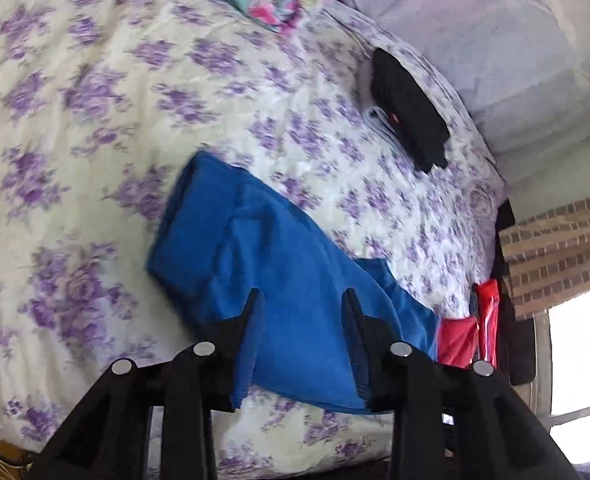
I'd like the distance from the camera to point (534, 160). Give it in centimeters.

81.3

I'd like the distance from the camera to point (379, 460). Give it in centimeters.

28.0

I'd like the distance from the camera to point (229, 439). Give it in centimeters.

17.2

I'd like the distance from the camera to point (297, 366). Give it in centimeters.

18.9

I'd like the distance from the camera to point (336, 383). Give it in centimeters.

20.6

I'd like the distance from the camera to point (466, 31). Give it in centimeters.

51.9

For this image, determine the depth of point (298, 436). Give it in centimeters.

21.7

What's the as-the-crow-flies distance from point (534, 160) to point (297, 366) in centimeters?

126.1

